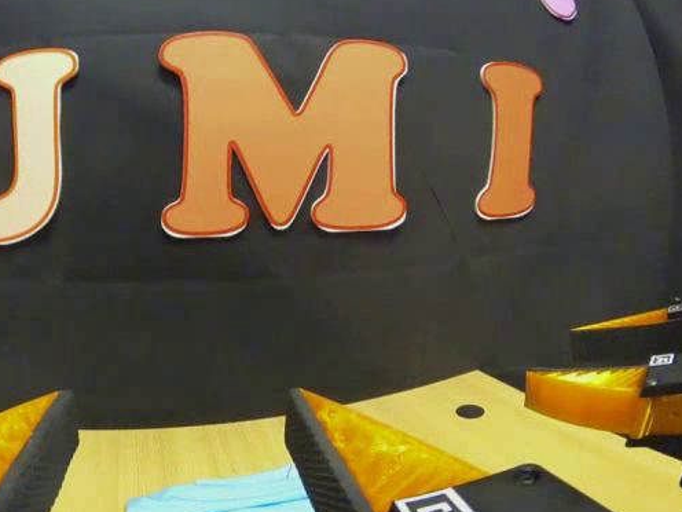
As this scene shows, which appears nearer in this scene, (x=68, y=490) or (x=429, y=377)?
(x=68, y=490)

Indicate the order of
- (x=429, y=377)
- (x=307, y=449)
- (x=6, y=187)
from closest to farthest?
(x=307, y=449) < (x=6, y=187) < (x=429, y=377)

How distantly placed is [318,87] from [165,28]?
222 mm

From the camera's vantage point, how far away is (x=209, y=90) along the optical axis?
0.498 m

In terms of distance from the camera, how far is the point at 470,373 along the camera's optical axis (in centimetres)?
91.9

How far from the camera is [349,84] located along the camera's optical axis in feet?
1.853

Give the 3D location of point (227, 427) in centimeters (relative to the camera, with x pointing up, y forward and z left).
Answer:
(-34.4, 70.2, 17.3)

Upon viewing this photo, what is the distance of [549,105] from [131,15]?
0.741 meters

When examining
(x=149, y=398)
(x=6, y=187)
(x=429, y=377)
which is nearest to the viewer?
(x=6, y=187)

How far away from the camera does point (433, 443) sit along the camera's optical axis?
66.3 centimetres

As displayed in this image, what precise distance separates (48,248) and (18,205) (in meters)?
0.078

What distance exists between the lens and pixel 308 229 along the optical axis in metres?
0.613

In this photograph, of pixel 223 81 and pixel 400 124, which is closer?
pixel 223 81

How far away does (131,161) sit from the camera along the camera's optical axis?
1.609 ft

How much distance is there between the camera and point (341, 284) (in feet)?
2.166

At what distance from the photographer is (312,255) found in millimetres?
628

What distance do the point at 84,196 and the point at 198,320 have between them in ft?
0.832

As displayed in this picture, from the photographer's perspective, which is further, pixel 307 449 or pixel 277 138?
pixel 277 138

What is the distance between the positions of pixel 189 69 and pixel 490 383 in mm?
861

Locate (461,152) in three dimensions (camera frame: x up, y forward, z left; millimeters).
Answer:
(178, 681, -204)

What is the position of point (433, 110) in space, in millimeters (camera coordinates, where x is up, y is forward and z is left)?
(239, 635, -155)

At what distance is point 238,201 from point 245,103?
0.146 m

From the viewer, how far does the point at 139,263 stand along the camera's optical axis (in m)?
0.535
